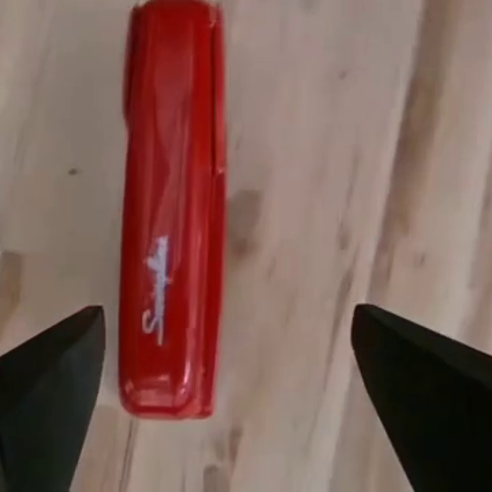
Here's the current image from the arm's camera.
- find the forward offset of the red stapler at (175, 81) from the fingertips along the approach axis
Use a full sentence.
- Projected onto the approach axis, the distance from the fingertips to the red stapler at (175, 81) comes to 3 in.
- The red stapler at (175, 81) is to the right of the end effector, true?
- no
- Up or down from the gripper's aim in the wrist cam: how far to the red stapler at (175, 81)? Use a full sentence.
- In the wrist view, the vertical jog that puts the tool tip in line with the red stapler at (175, 81) is 2 in up.
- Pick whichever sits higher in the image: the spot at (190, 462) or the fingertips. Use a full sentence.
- The fingertips are higher in the image.
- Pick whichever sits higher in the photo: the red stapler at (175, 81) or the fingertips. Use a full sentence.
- In the photo, the red stapler at (175, 81) appears higher than the fingertips.
